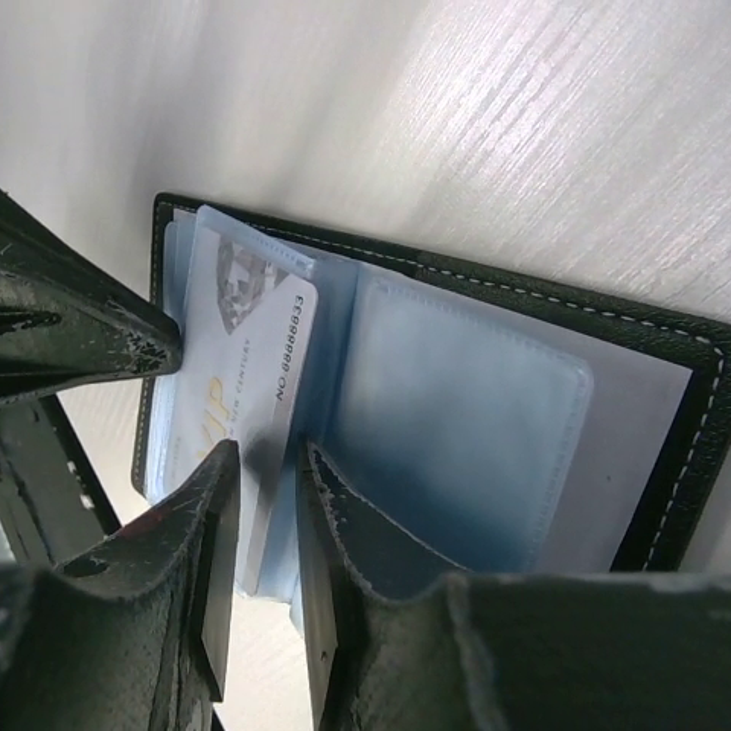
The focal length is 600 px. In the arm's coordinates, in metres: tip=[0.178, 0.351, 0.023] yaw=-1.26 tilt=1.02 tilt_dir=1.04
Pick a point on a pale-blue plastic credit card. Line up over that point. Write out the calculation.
Pale-blue plastic credit card: at (253, 343)
Spot straight below the gripper: (268, 451)
Offset right in the image ≈ -0.006 m
Offset up in the image ≈ 0.027 m
Image right, in the arm's axes = (cos(yaw), sin(yaw)) = (cos(-1.26), sin(-1.26)) = (0.306, -0.952)
Image up, in the arm's axes = (-sin(yaw), cos(yaw)) = (0.952, 0.306)
Move = offset right × image right + offset up × image up = -0.006 × (0.306, -0.952) + 0.027 × (0.952, 0.306) = (0.024, 0.014) m
Goal = tip + move = (0.178, 0.351) + (0.024, 0.014) = (0.202, 0.365) m
Length of the move = √(0.024² + 0.014²) = 0.028 m
Lined up already (within 0.02 m)? 0.028 ≥ 0.02, so no
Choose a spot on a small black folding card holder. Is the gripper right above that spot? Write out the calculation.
Small black folding card holder: at (718, 411)
Spot straight below the gripper: (268, 451)
Offset right in the image ≈ 0.089 m
Offset up in the image ≈ 0.026 m
Image right, in the arm's axes = (cos(yaw), sin(yaw)) = (cos(-1.26), sin(-1.26)) = (0.306, -0.952)
Image up, in the arm's axes = (-sin(yaw), cos(yaw)) = (0.952, 0.306)
Move = offset right × image right + offset up × image up = 0.089 × (0.306, -0.952) + 0.026 × (0.952, 0.306) = (0.052, -0.077) m
Goal = tip + move = (0.178, 0.351) + (0.052, -0.077) = (0.230, 0.274) m
Length of the move = √(0.052² + (-0.077)²) = 0.093 m
Lined up (within 0.02 m)? 0.093 ≥ 0.02, so no
